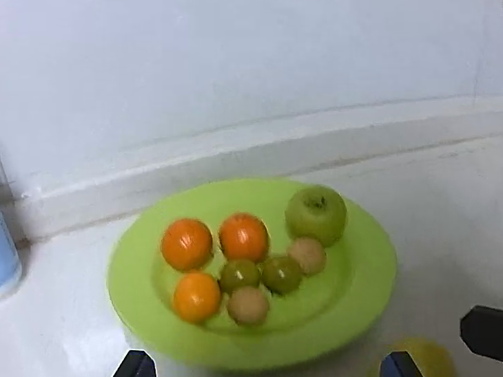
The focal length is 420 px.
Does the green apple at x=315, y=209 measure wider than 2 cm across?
yep
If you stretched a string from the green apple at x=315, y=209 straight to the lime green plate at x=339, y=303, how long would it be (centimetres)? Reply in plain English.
approx 7.6 cm
